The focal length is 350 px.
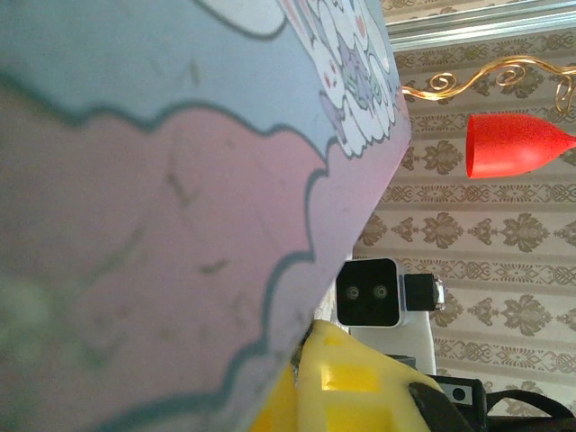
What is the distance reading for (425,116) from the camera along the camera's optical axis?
691mm

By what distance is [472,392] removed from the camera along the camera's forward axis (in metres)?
0.177

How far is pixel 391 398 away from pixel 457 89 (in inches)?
21.10

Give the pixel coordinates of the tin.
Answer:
(180, 225)

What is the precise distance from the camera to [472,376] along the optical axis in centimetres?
59.7

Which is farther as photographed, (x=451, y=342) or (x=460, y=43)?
(x=460, y=43)

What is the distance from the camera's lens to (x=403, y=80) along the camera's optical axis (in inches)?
28.26

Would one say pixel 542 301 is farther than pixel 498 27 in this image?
No

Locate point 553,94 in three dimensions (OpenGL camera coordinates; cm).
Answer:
(47.1, 22.0, -62.2)

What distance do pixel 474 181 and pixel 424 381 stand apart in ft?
2.187

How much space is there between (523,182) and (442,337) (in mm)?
311

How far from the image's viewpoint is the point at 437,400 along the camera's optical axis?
58 mm

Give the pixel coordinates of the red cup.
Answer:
(513, 144)

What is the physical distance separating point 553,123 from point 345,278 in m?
0.616

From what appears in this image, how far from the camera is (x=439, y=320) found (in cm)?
62.7

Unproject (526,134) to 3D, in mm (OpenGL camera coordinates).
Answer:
(282, 98, -416)

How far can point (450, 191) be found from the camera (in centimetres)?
65.5

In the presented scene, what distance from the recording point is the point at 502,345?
59.1 centimetres

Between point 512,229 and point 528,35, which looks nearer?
point 512,229
